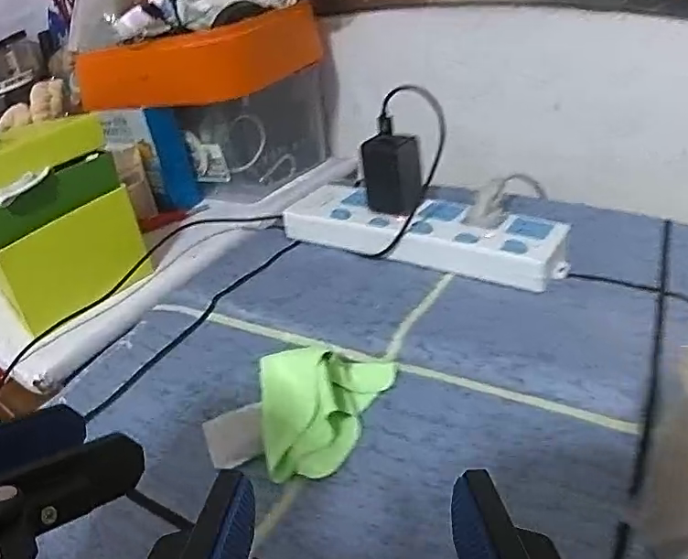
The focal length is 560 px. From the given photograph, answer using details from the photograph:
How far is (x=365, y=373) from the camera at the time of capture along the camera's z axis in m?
0.353

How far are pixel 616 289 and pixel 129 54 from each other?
538 mm

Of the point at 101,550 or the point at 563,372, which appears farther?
the point at 563,372

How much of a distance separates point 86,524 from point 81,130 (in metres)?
0.364

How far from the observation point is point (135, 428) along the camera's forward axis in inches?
13.46

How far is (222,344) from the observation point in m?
0.409

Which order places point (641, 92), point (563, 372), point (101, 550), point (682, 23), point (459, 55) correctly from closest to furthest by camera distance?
point (101, 550), point (563, 372), point (682, 23), point (641, 92), point (459, 55)

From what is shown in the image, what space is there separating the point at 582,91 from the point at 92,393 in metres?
0.544

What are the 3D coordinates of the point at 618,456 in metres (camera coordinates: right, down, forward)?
(0.148, 0.092, 0.266)

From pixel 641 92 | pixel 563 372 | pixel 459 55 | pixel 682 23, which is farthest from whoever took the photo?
pixel 459 55

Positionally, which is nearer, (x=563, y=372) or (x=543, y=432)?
(x=543, y=432)

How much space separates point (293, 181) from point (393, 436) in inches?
18.17

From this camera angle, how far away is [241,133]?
0.629m

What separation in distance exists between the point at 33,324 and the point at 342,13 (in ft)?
1.676

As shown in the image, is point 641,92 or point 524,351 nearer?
point 524,351

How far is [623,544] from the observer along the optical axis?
221 millimetres

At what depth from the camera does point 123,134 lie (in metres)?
0.630

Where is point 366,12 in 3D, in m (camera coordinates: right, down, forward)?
(0.027, -0.333, 0.644)

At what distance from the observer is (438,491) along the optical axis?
0.271 meters

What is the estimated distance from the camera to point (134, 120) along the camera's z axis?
610 millimetres

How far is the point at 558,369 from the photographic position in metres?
0.331

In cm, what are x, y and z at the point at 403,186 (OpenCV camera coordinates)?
(5.1, -8.1, 48.2)

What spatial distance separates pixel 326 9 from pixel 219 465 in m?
0.586
